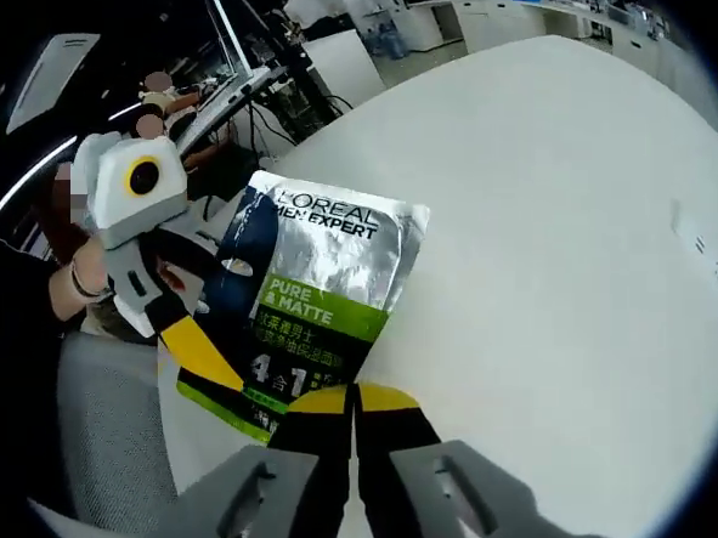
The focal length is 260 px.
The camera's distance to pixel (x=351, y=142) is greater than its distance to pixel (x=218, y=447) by 5 inches.
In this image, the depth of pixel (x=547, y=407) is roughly 4 inches.
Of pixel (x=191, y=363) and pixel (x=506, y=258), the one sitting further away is pixel (x=506, y=258).
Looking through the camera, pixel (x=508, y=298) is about 6 inches away.
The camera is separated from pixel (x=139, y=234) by 5 inches.
